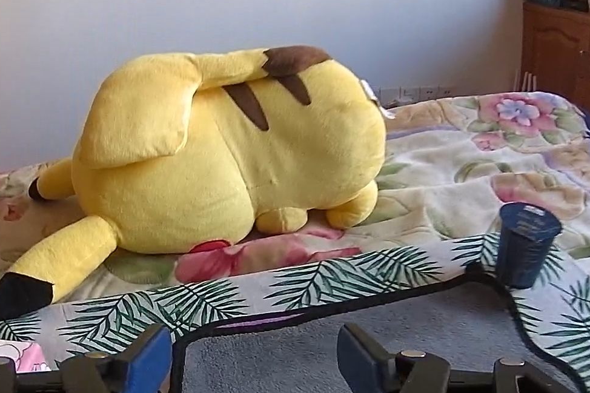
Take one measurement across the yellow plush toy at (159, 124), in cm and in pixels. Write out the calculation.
True size ≈ 22.8 cm
Edge pixels: (141, 56), (193, 247)
Size in the image = sqrt((193 - 141)^2 + (247 - 56)^2) = 198 px
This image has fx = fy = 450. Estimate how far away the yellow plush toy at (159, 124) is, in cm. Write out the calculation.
Distance = focal length * true size / size in the image = 450 * 22.8 / 198 = 51.8 cm
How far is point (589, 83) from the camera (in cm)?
120.2
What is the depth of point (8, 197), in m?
0.677
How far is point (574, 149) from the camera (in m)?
0.699
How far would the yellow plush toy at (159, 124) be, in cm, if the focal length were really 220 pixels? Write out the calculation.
Distance = focal length * true size / size in the image = 220 * 22.8 / 198 = 25.3 cm
